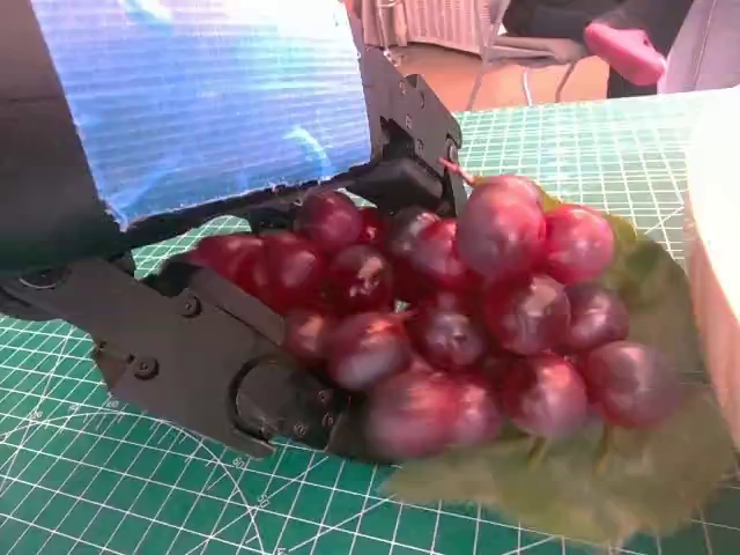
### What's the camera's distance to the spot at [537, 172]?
Roughly 23.4 centimetres.

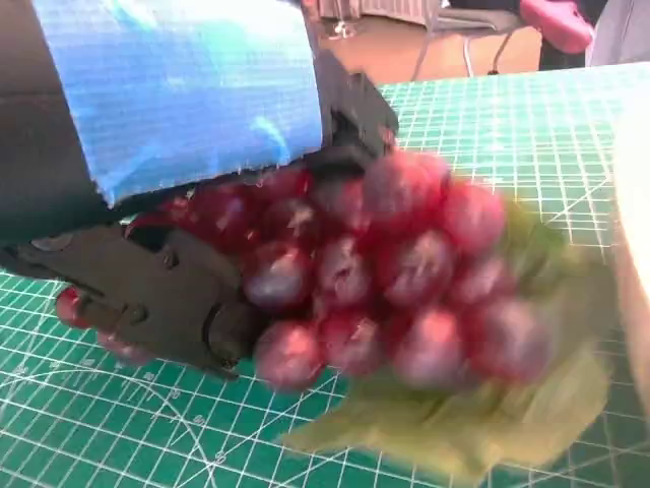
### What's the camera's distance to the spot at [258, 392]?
Roughly 13.4 centimetres.

